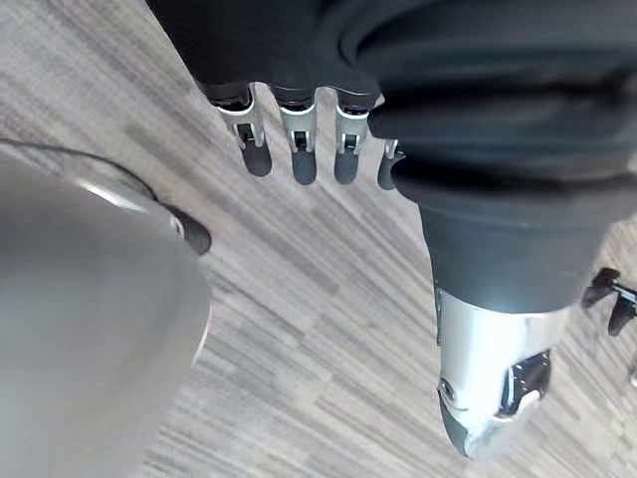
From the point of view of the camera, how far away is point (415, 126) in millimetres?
63

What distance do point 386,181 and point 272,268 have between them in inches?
14.23

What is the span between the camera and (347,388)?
58.8cm

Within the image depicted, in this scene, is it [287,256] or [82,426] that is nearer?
[82,426]

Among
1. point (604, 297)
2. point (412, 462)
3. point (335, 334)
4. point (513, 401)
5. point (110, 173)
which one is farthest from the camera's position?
point (604, 297)

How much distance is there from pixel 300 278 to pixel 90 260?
0.411m

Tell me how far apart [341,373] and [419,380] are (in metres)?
0.195

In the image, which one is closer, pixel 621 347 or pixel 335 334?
pixel 335 334

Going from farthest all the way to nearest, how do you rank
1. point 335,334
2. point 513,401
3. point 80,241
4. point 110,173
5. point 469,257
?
point 335,334 → point 110,173 → point 80,241 → point 513,401 → point 469,257

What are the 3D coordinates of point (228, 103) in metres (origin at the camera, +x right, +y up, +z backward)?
(-0.042, 0.062, -0.126)

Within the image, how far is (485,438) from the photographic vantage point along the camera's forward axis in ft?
0.317

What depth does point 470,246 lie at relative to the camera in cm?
6.5

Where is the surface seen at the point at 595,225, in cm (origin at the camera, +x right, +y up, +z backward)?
(5.0, 0.4, -5.5)

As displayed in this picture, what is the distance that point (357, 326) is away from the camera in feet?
1.952

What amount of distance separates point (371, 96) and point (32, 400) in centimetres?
18.8

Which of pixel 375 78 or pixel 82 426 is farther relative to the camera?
pixel 82 426

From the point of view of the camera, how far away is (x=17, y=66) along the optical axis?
39.3 cm

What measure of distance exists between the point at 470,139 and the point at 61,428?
207 millimetres

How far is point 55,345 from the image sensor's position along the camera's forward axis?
0.124 m

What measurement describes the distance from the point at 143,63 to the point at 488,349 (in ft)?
1.924

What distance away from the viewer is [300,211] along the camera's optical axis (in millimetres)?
548

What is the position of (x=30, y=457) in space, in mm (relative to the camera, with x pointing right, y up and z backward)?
(-130, -91, -124)

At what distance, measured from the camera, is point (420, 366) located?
65.6 centimetres
